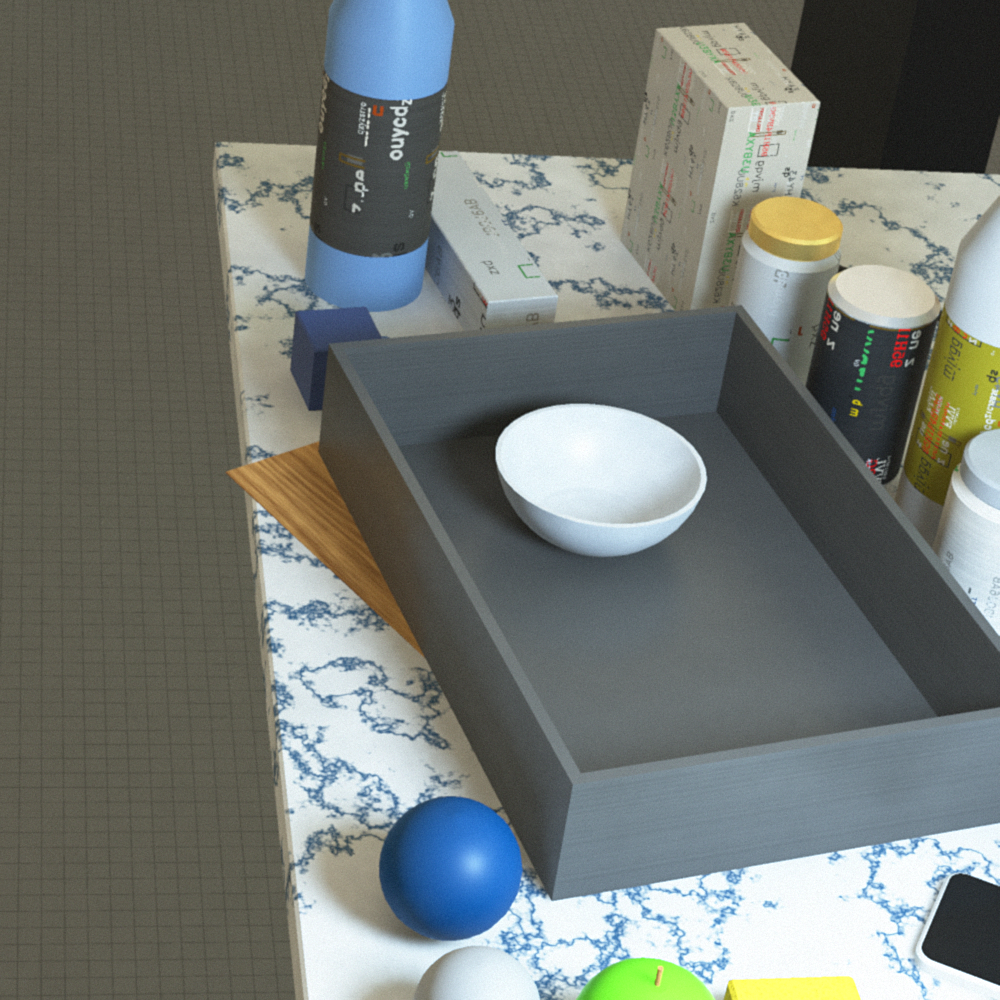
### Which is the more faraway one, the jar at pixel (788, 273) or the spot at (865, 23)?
spot at (865, 23)

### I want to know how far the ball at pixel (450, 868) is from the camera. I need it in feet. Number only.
4.0

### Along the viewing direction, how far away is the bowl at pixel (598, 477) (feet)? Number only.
5.1

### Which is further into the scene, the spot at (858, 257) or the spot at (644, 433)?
spot at (858, 257)

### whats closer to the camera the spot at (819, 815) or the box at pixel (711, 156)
spot at (819, 815)

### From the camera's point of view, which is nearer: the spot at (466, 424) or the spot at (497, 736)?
spot at (497, 736)

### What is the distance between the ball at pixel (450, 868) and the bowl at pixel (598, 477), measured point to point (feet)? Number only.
1.3

